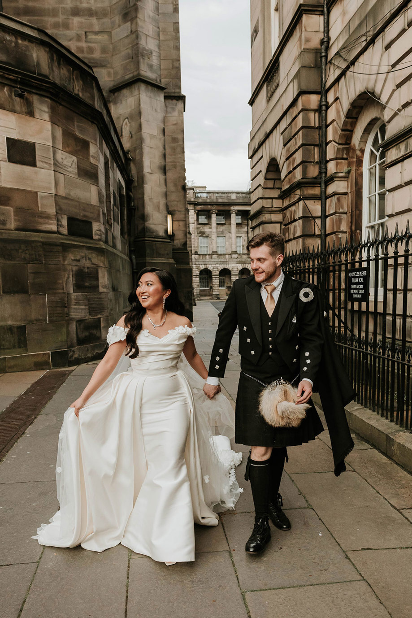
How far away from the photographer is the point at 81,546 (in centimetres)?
248

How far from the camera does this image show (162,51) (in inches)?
701

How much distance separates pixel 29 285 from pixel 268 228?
30.0 ft

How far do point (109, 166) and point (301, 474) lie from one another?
28.5 ft

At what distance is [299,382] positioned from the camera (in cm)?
248

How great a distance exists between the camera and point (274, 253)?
2.47m

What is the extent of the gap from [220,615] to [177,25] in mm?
21209

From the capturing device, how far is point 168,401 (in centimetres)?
258

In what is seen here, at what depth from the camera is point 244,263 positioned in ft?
189

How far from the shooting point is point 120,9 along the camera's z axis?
509 inches

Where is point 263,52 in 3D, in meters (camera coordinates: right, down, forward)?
(1.93, -8.57, 13.51)

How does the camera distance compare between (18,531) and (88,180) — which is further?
(88,180)

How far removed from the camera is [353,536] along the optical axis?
8.40ft

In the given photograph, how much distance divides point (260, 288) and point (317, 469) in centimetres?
191

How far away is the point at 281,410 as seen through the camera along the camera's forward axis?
2.33 m

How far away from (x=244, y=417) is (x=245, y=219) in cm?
5887

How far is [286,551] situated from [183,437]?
91 centimetres

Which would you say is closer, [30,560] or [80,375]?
[30,560]

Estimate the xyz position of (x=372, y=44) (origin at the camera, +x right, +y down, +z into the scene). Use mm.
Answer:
(2992, -4741, 7258)

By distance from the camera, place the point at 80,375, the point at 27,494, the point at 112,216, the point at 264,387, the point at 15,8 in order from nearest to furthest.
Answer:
1. the point at 264,387
2. the point at 27,494
3. the point at 80,375
4. the point at 112,216
5. the point at 15,8

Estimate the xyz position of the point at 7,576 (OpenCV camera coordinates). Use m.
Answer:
(-1.10, 1.48, 2.24)

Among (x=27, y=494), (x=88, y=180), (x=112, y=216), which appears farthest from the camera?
(x=112, y=216)

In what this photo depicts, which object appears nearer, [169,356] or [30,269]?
[169,356]
